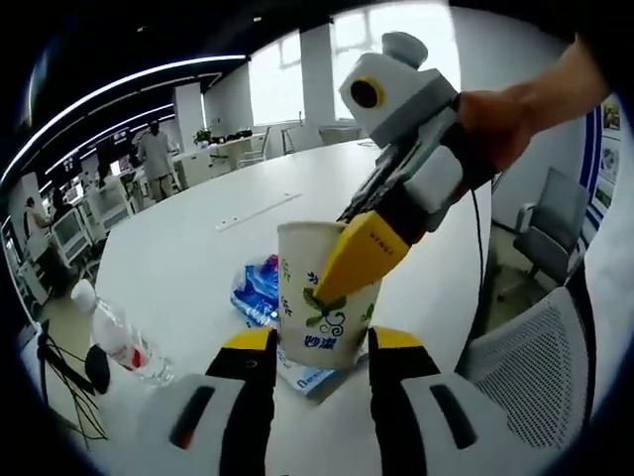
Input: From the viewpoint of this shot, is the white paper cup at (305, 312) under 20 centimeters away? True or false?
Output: true
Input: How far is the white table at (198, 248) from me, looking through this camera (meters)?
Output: 0.444 meters
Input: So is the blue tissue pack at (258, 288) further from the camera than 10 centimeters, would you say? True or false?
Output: true
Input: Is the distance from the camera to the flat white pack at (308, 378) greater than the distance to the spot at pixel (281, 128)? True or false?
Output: false
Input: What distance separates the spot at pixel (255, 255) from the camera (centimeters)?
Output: 41.5 centimeters
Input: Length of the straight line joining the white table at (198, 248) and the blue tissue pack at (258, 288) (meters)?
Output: 0.263 meters
